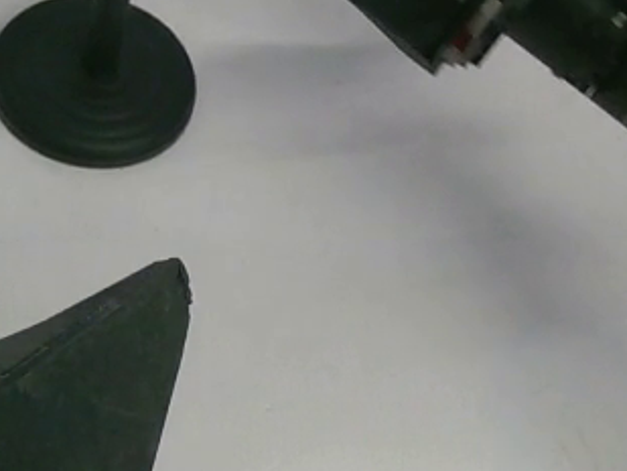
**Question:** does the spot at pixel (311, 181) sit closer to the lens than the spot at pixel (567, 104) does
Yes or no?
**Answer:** yes

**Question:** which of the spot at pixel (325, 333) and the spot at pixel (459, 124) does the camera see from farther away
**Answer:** the spot at pixel (459, 124)

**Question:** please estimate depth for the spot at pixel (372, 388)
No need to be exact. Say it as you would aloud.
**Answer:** eighteen inches

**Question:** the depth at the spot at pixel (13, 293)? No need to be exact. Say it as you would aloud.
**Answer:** seventeen inches

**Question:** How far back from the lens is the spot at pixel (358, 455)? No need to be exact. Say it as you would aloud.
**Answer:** seventeen inches

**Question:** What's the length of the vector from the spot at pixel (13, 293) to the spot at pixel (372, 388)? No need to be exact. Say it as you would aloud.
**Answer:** eight inches

